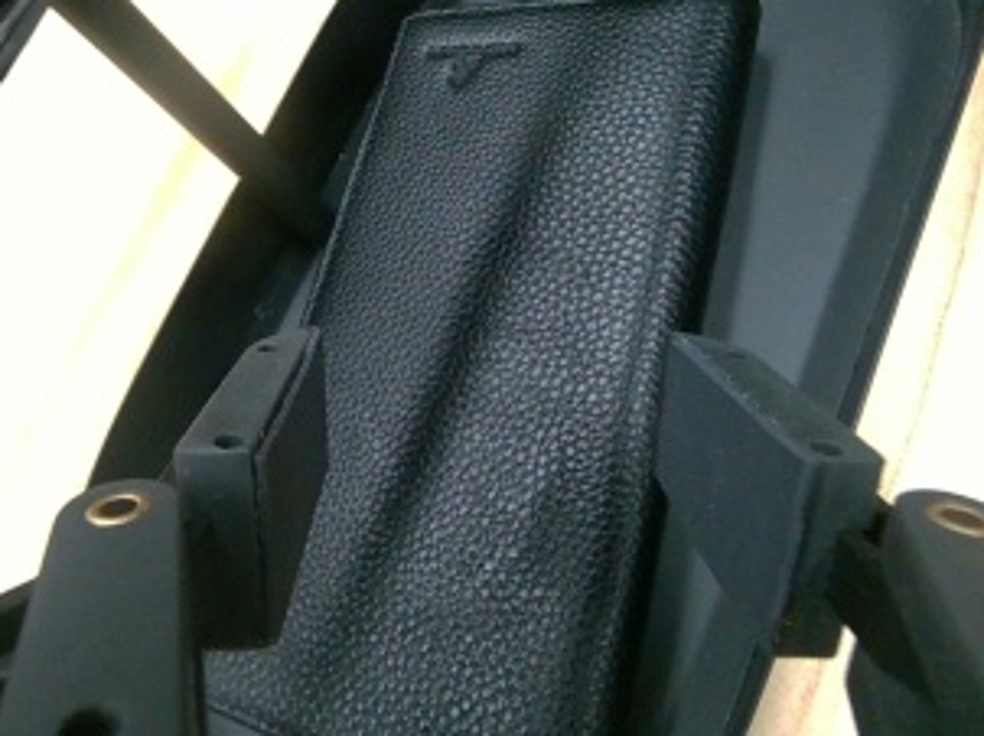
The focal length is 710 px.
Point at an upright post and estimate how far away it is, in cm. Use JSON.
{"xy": [174, 92], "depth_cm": 15.6}
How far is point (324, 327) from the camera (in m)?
0.185
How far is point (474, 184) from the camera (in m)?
0.177
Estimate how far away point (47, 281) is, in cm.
26.5
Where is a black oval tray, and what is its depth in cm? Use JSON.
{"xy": [858, 151], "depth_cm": 15.9}
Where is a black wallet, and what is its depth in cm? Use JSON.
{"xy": [529, 281], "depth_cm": 16.2}
